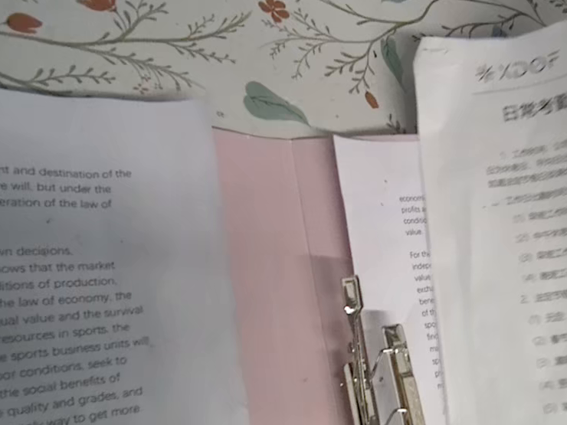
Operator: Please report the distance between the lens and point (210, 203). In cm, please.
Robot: 23.0 centimeters.
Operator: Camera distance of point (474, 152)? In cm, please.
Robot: 27.1 centimeters.
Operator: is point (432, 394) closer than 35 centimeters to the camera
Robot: Yes.
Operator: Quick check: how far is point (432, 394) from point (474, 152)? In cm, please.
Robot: 12.4 centimeters.
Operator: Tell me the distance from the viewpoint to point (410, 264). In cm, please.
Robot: 24.5 centimeters.
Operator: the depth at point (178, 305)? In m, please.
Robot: 0.210 meters.
